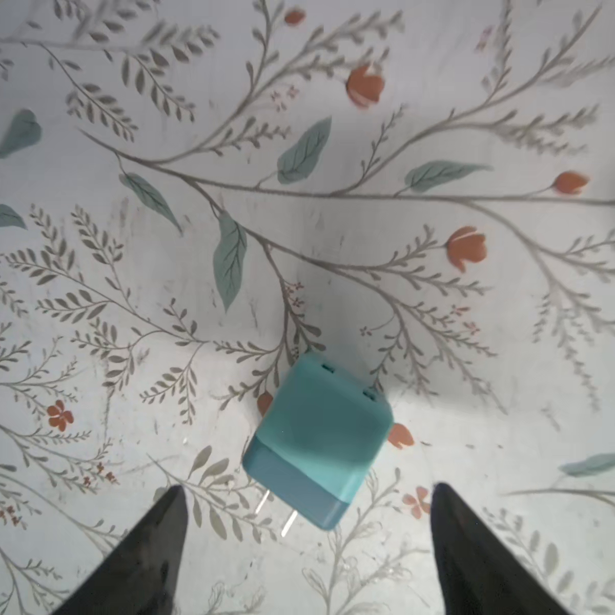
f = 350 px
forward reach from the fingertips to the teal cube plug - 3 cm
